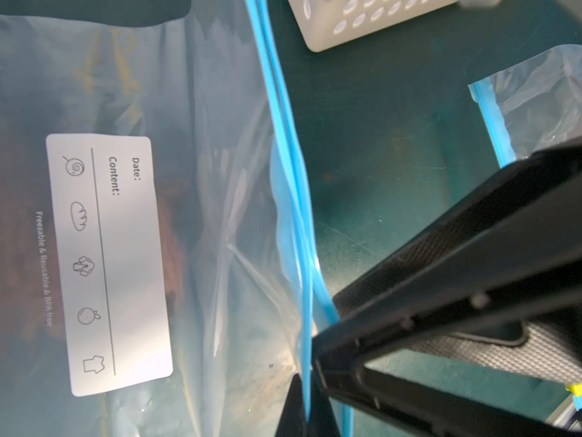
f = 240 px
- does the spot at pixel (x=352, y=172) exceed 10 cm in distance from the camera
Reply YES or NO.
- YES
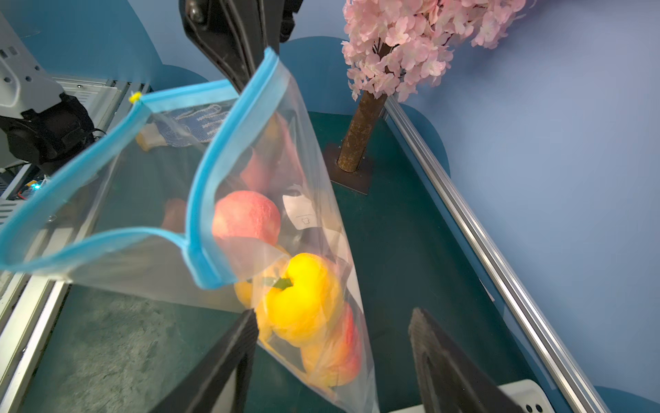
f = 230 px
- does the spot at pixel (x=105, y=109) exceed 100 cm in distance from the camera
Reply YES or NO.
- NO
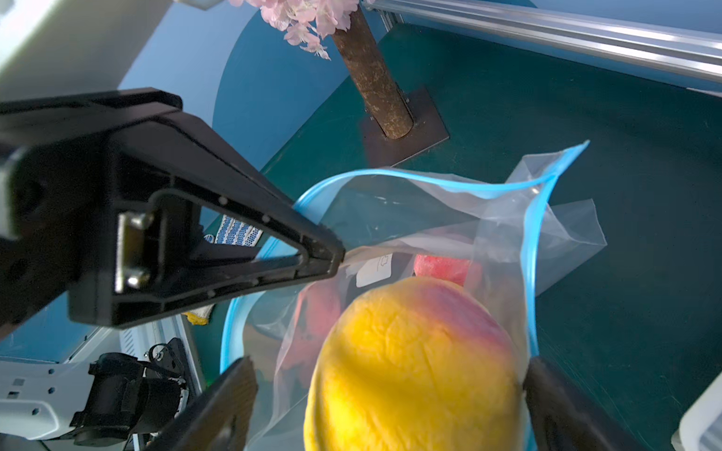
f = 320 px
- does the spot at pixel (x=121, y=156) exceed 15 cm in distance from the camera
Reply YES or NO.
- NO
